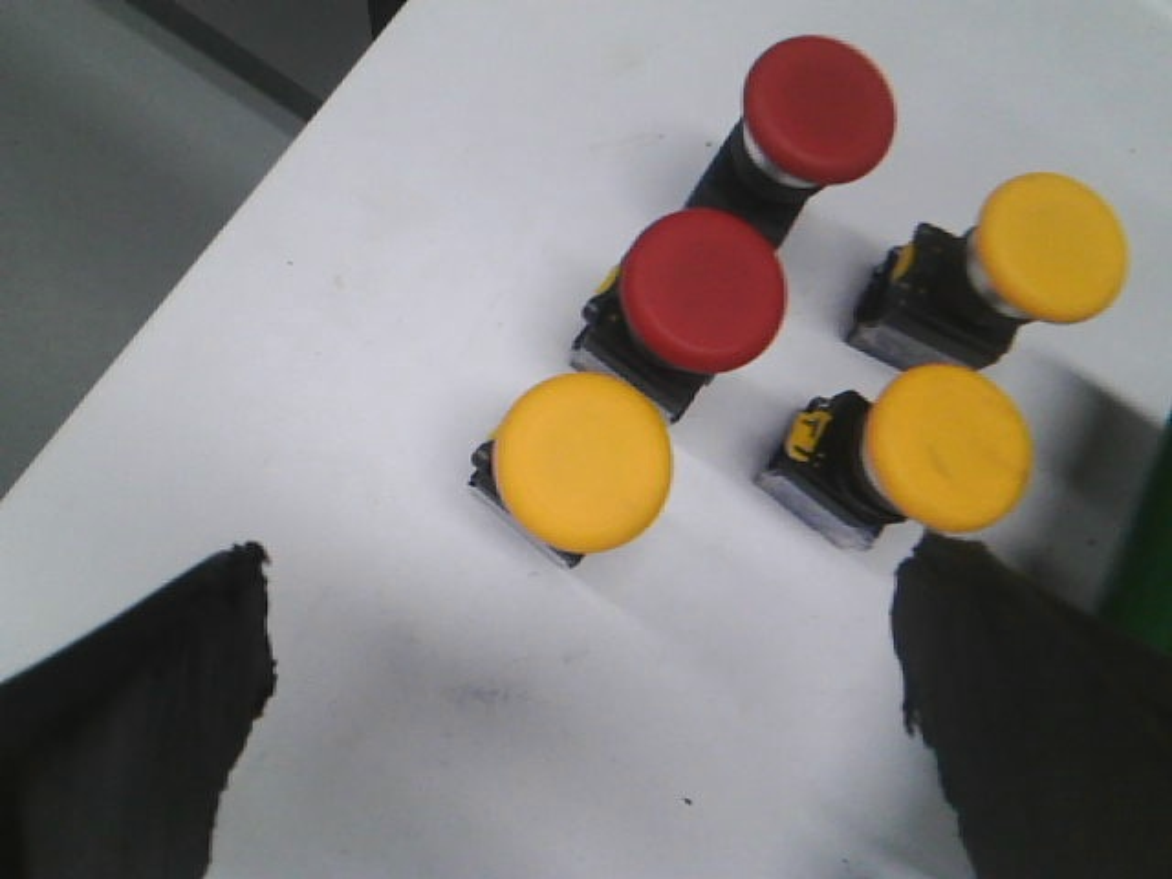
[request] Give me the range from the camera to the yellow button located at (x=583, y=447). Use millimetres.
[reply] Approximately 188 mm.
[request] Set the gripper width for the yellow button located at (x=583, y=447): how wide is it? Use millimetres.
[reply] roughly 38 mm
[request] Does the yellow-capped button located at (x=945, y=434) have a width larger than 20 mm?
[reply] yes
